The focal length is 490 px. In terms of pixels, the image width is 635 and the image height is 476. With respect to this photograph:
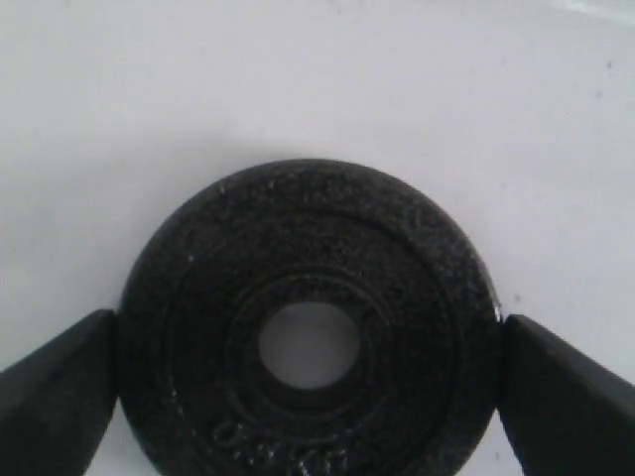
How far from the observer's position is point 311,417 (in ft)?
0.37

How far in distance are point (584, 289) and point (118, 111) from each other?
124mm

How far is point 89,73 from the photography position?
0.12m

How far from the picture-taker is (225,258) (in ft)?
0.37

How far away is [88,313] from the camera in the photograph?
124 millimetres

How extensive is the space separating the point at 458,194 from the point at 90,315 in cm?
9.2

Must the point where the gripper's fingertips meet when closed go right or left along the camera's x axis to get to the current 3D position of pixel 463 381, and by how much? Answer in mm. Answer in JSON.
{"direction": "right", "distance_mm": 34}

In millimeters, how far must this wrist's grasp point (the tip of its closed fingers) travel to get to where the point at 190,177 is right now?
52

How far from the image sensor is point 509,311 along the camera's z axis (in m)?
0.13

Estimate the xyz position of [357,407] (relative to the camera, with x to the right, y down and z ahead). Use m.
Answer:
(0.010, 0.044, 0.113)

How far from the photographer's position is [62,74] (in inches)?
4.58

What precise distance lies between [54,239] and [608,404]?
4.83 inches

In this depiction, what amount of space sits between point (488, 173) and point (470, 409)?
0.183 ft

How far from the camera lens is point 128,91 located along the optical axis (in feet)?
0.39

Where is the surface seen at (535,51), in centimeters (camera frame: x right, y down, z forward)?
(5.3, -4.0, 11.9)

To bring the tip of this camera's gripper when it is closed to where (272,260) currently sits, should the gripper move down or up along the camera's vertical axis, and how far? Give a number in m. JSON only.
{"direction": "up", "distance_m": 0.022}

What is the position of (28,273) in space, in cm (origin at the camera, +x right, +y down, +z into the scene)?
(-7.1, 1.4, 12.3)

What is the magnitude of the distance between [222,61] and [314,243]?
0.05 m

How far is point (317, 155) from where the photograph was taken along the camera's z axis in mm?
122

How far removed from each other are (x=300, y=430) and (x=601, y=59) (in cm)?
11.3

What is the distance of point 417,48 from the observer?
0.12 m

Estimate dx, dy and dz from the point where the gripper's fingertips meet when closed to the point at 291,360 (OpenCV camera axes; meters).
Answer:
(-0.006, 0.004, 0.003)
